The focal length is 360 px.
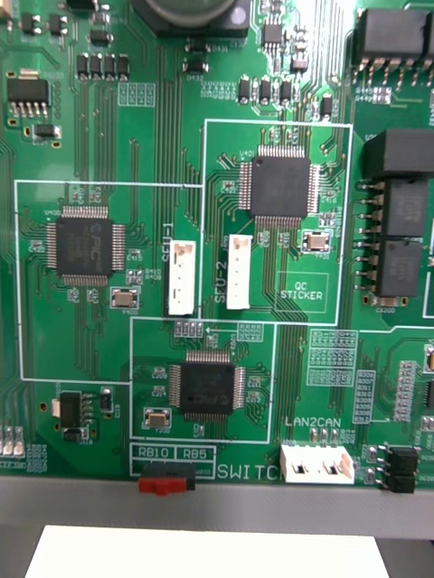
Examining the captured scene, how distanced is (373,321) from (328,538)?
0.727 ft

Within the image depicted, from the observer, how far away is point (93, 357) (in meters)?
0.065

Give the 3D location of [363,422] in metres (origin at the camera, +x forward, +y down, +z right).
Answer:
(0.067, 0.025, 0.029)

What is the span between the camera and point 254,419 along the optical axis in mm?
67

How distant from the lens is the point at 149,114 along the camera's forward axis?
6.0cm

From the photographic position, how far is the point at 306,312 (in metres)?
0.064

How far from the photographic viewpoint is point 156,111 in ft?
0.197

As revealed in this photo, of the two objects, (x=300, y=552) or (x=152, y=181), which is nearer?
(x=152, y=181)

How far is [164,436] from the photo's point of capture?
0.221ft

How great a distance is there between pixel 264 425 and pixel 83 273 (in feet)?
0.143

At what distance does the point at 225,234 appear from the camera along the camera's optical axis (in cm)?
6.2

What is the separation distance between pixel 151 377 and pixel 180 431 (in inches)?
0.46

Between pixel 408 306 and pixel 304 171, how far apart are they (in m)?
0.031

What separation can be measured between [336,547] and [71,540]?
0.167 m

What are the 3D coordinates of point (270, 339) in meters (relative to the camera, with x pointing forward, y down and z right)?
(0.065, 0.009, 0.011)

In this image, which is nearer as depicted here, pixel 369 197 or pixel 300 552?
pixel 369 197

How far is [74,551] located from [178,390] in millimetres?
230

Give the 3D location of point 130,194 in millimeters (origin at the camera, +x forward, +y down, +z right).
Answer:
(62, -17, -14)

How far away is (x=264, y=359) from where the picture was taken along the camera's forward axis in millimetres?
65

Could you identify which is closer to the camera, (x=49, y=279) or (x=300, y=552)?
(x=49, y=279)

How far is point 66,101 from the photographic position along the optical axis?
0.197 feet
